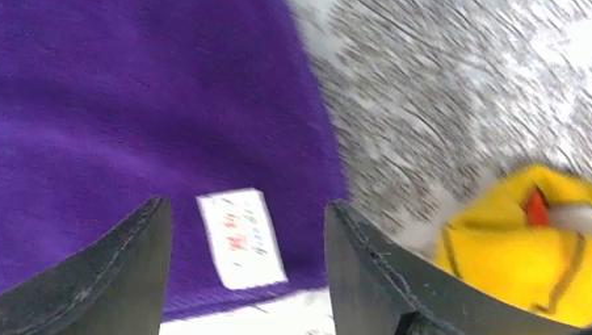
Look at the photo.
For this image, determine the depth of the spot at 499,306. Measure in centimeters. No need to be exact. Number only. 8
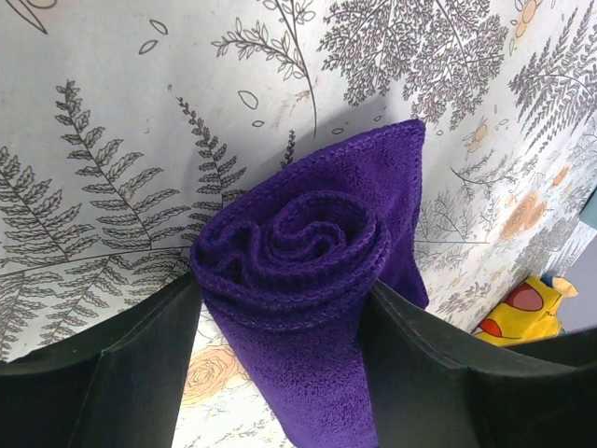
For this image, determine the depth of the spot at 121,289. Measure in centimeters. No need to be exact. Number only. 13
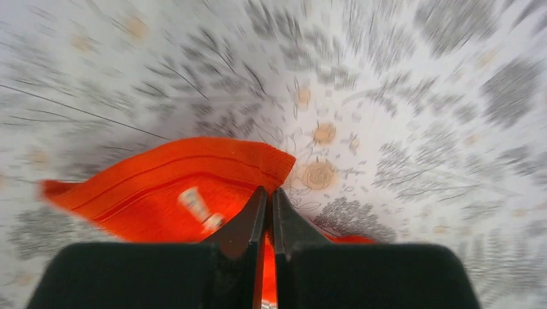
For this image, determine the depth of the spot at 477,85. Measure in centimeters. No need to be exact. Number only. 25
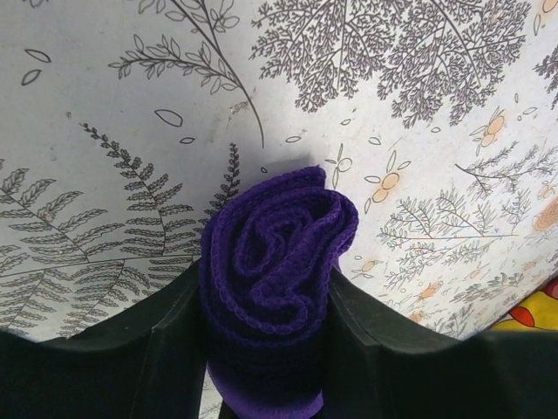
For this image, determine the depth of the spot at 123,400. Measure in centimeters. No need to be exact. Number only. 6
